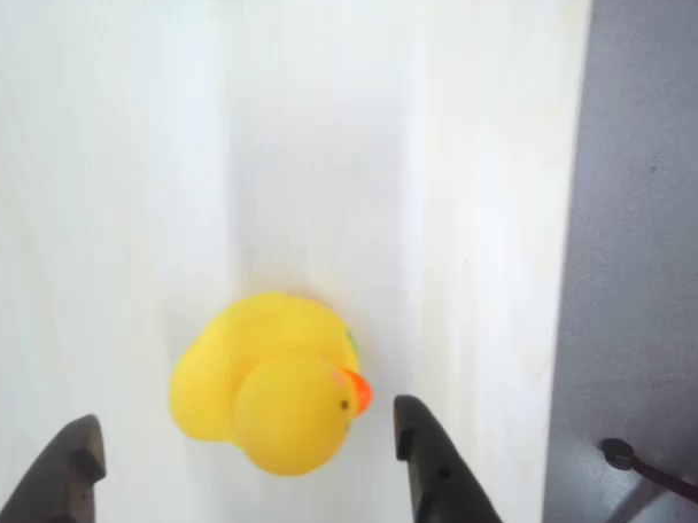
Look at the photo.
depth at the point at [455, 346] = 0.158 m
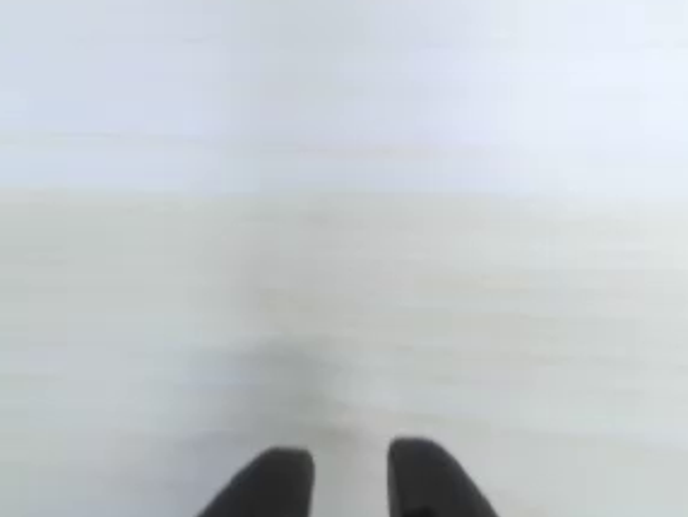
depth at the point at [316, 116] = 0.146 m
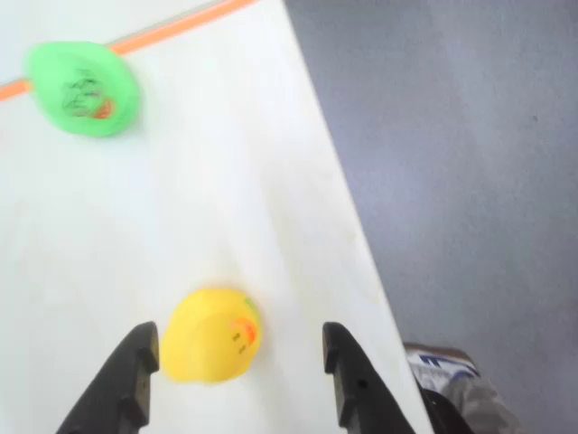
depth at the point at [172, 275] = 0.206 m
